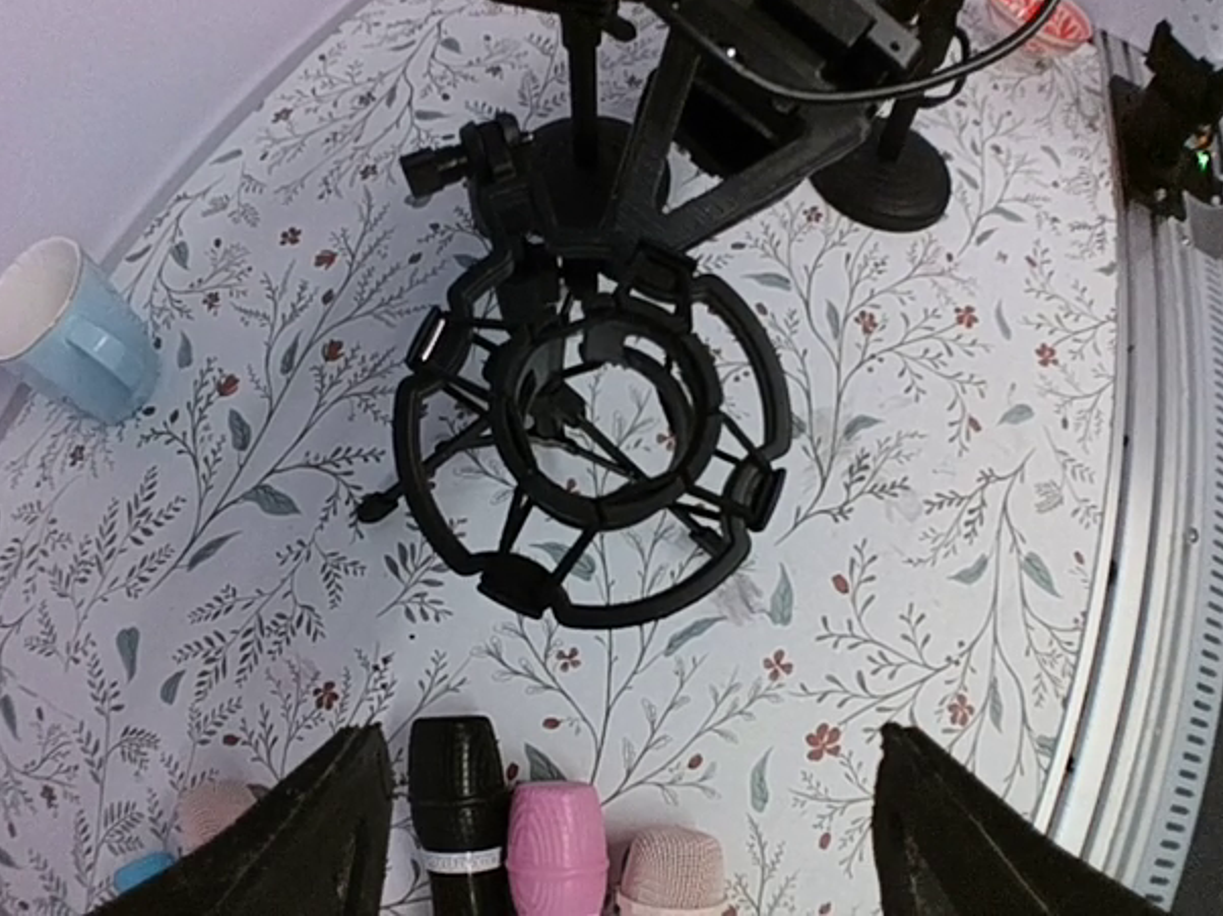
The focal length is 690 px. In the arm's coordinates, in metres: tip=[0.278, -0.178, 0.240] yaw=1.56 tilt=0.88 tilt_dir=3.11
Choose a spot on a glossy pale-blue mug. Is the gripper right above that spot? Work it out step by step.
Glossy pale-blue mug: pixel (61, 332)
Spot straight below the gripper: (619, 734)
Offset right in the image ≈ -0.298 m
Offset up in the image ≈ 0.167 m
Image right, in the arm's axes = (cos(yaw), sin(yaw)) = (cos(1.56), sin(1.56)) = (0.011, 1.000)
Image up, in the arm's axes = (-sin(yaw), cos(yaw)) = (-1.000, 0.011)
Move = offset right * image right + offset up * image up = -0.298 * (0.011, 1.000) + 0.167 * (-1.000, 0.011) = (-0.170, -0.296) m
Target = tip + move = (0.278, -0.178) + (-0.170, -0.296) = (0.108, -0.474) m
Length of the move = sqrt((-0.170)^2 + (-0.296)^2) = 0.341 m
Lined up (within 0.02 m)? 0.341 >= 0.02, so no
